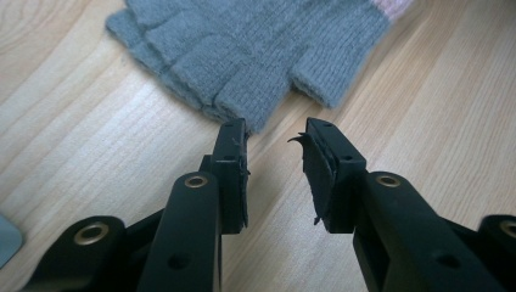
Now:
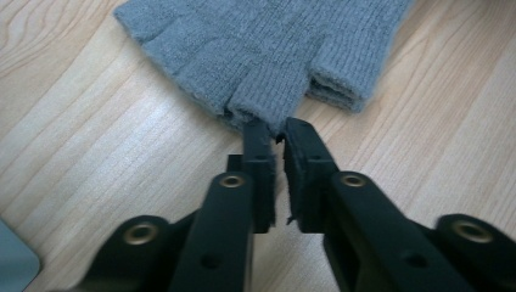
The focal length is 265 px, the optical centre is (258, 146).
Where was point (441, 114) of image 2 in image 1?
[391, 101]
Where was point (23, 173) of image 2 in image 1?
[3, 155]
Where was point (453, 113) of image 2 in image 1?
[401, 100]
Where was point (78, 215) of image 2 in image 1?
[59, 194]
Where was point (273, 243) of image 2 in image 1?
hidden
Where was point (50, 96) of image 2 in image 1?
[29, 84]
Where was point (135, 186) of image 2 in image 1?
[115, 166]
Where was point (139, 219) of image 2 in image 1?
on the gripper
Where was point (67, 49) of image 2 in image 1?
[46, 40]
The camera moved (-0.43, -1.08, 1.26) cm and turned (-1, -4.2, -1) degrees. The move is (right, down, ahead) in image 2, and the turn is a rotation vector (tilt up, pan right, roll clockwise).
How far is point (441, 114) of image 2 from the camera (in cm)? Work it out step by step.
Match in image 1: (391, 101)
Lens distortion: small
Without the rotation = (391, 101) rotated by (1, 4.2, 1) degrees = (418, 97)
Shift in x = 418 - 441 = -23 px
Pixels from centre = 418 - 258 = 160 px
Depth = (focal length × move right - pixels from centre × move ahead) / shift = (265 × (-0.43) - 160 × 1.26) / (-23) = (-113.95 - 201.6) / (-23) = -315.55 / (-23) = 13.7 cm
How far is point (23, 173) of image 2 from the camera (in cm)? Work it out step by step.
Match in image 1: (3, 155)
Lens distortion: small
Without the rotation = (3, 155) rotated by (1, 4.2, 1) degrees = (38, 146)
Shift in y = 146 - 173 = -27 px
Pixels from centre = 146 - 146 = 0 px
Depth = (focal length × move down - pixels from centre × move ahead) / shift = (265 × (-1.08) - 0 × 1.26) / (-27) = (-286.2 - 0) / (-27) = -286.2 / (-27) = 10.6 cm
